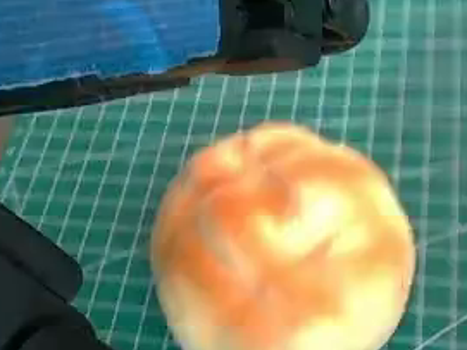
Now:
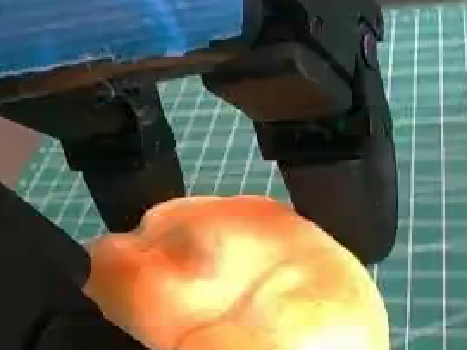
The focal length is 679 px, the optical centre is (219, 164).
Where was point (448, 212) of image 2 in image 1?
[433, 138]
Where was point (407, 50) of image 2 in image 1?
out of view
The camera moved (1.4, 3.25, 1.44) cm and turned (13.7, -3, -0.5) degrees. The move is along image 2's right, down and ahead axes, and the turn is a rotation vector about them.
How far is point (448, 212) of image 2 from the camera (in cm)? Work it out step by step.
Same point in image 1: (433, 138)
Lens distortion: small
Corrected for the turn = (433, 138) rotated by (-13.7, 3, 0.5) degrees = (477, 305)
Shift in y = 305 − 212 = 93 px
Pixels from centre = 305 − 164 = 141 px
Depth = (focal length × move down − pixels from centre × move ahead) / shift = (679 × 3.25 − 141 × 1.44) / 93 = (2206.75 − 203.04) / 93 = 2003.71 / 93 = 21.5 cm
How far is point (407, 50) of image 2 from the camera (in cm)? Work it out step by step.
Same point in image 1: out of view, so can't triangulate
Depth ≈ 27.4 cm
